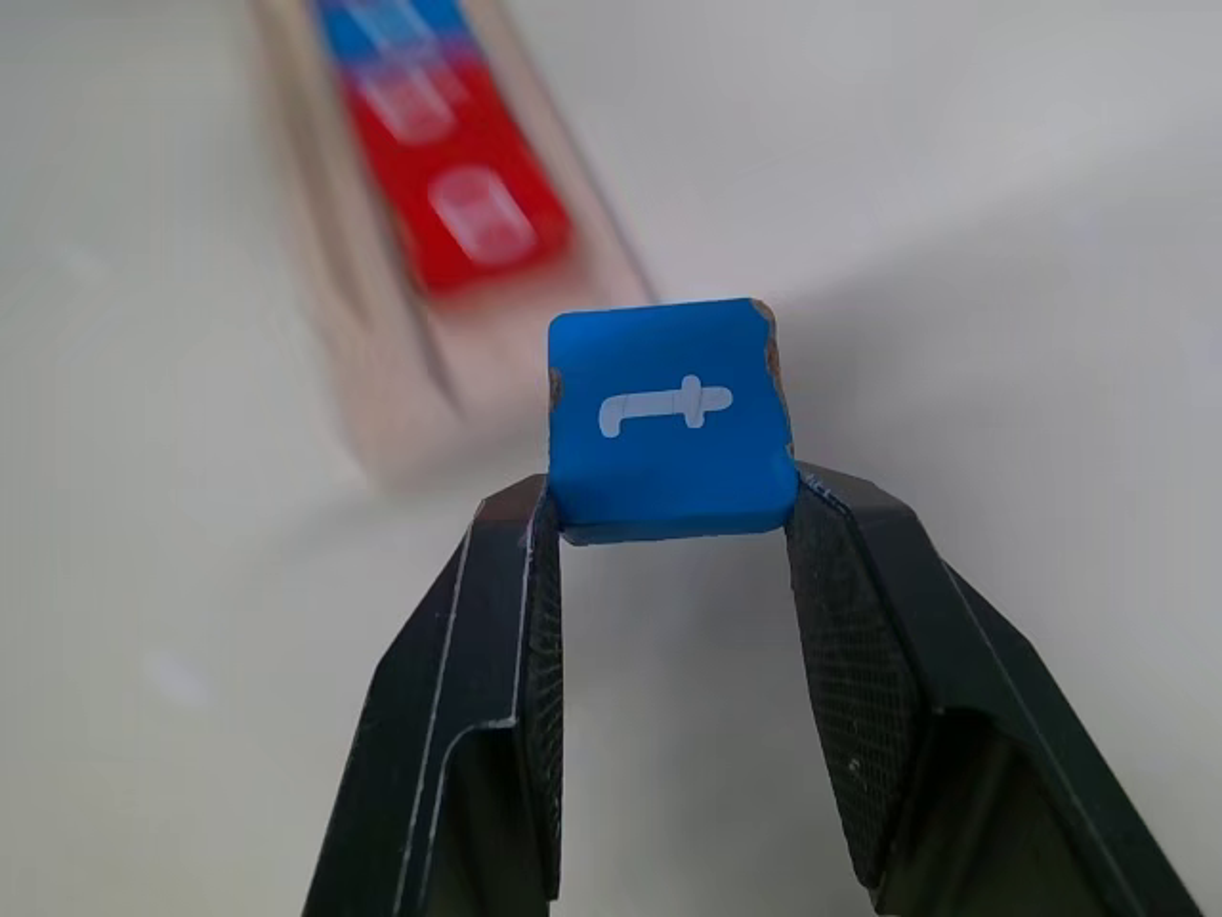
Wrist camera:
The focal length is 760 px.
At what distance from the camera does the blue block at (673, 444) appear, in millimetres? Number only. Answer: 97
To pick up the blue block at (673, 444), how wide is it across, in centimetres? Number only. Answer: 3.1
